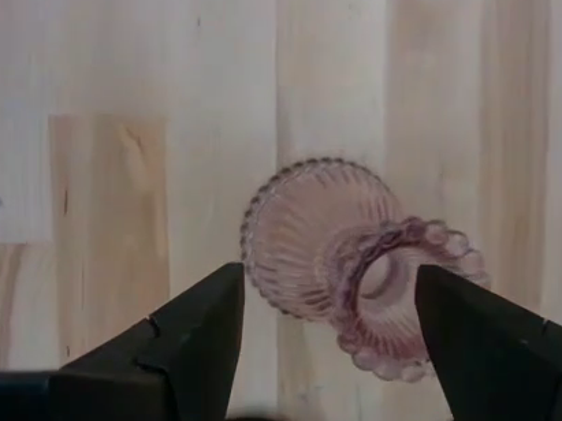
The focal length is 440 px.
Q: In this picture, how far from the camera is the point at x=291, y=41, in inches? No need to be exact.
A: Roughly 9 inches
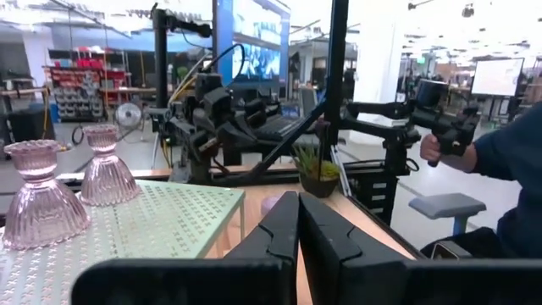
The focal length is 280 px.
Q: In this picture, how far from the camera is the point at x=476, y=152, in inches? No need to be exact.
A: Roughly 28 inches
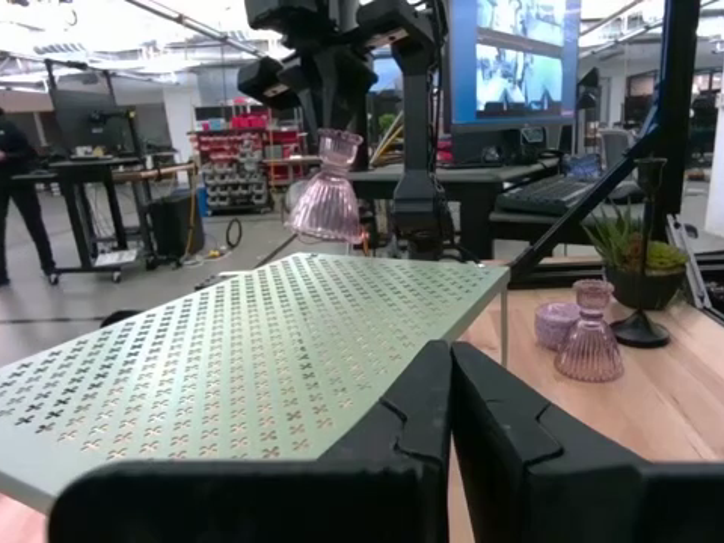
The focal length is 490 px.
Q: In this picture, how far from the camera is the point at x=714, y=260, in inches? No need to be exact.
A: Roughly 30 inches
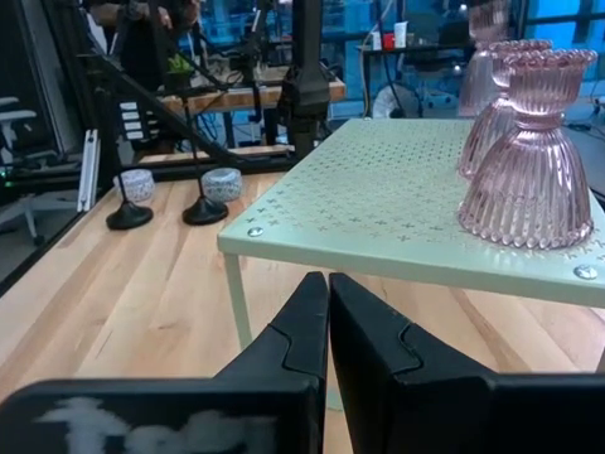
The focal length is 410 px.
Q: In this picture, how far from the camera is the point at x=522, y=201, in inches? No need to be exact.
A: Roughly 8 inches
